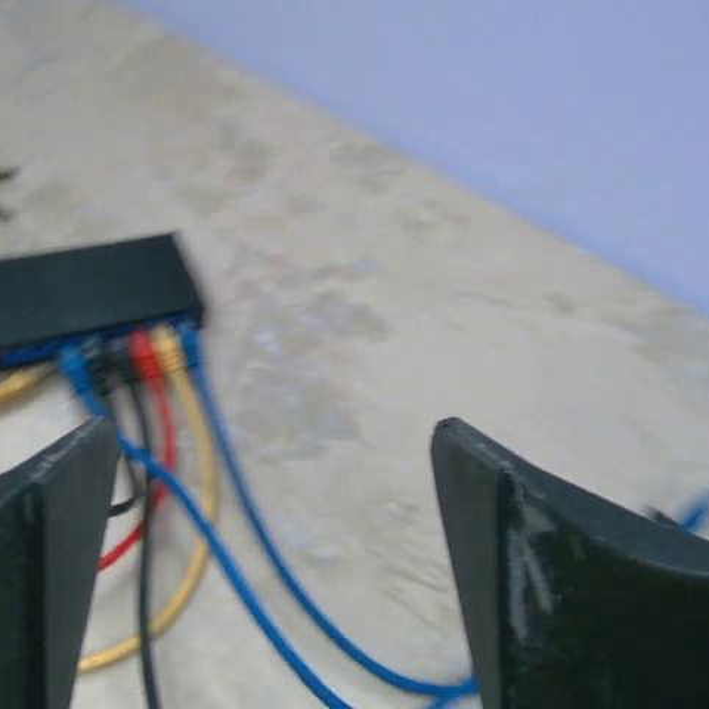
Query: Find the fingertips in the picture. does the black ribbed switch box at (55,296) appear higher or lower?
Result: higher
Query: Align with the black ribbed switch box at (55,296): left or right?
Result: left
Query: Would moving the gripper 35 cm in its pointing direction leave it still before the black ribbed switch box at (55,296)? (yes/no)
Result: no
